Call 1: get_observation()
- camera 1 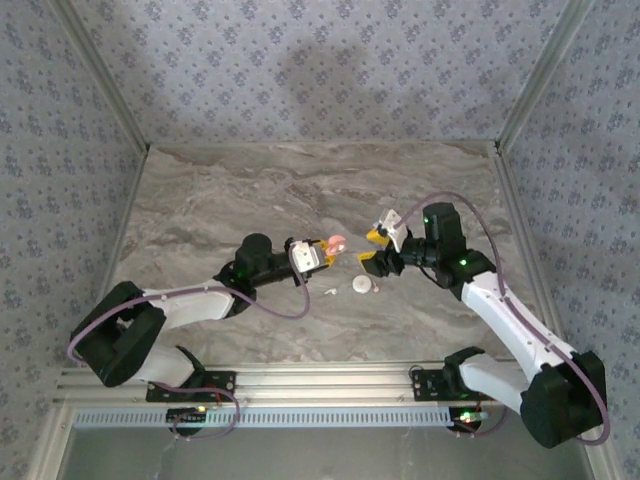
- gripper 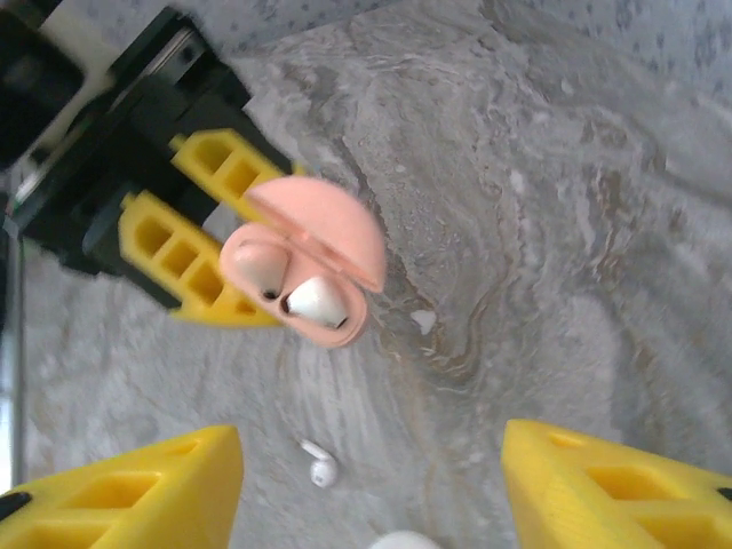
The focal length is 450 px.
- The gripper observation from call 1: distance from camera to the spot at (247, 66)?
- Maybe 61.5 centimeters.
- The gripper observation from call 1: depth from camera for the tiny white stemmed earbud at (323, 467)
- The camera is 27.6 centimeters from the tiny white stemmed earbud at (323, 467).
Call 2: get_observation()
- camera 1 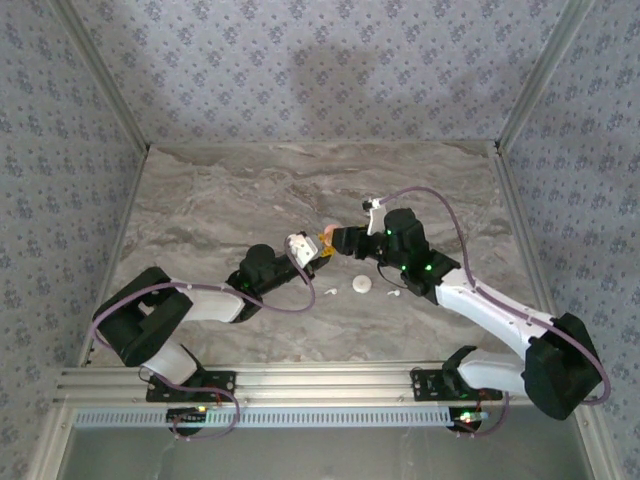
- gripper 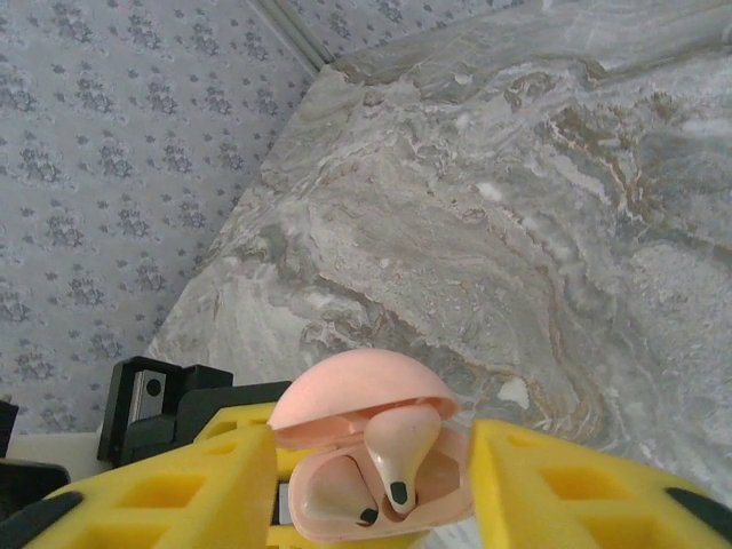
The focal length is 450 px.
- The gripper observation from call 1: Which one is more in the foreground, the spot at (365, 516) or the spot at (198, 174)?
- The spot at (198, 174) is nearer the lens.
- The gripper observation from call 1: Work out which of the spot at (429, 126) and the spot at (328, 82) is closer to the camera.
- That's the spot at (429, 126).
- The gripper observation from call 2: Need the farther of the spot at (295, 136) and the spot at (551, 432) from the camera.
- The spot at (295, 136) is deeper.
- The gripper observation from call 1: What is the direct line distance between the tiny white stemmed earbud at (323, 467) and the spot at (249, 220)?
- Around 18.9 centimeters.
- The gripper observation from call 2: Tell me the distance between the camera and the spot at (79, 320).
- Somewhere near 62.1 centimeters.
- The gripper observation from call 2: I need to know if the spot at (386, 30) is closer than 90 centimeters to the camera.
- Yep
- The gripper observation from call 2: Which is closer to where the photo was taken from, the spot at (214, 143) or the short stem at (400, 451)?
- the short stem at (400, 451)
